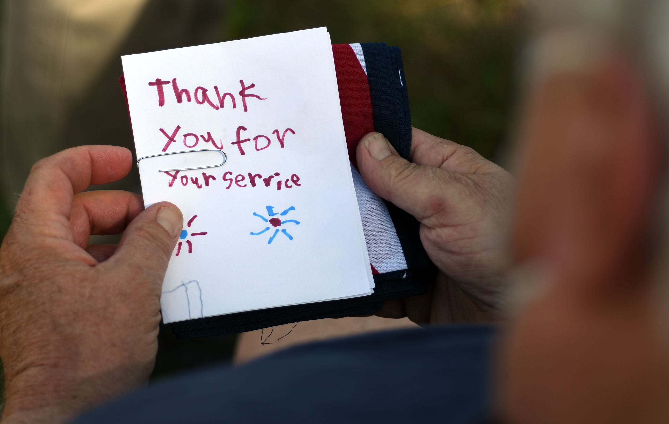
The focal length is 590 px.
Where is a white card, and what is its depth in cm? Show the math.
Pixel: (233, 203)
Edge pixels: (214, 44), (285, 303)
Span in the image = √((285 − 214)² + (303 − 44)²) = 269 px
True span ≈ 14.0 cm
Distance from the camera = focal length × true span / span in the image = 590 × 14.0 / 269 = 30.7 cm
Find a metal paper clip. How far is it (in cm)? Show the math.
Pixel: (188, 152)
Edge pixels: (137, 161), (227, 158)
Span in the image = √((227 − 137)² + (161 − 158)²) = 90 px
True span ≈ 4.7 cm
Distance from the camera = focal length × true span / span in the image = 590 × 4.7 / 90 = 30.8 cm
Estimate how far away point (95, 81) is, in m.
0.43
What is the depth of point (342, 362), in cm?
21.9
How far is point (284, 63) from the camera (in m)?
0.31
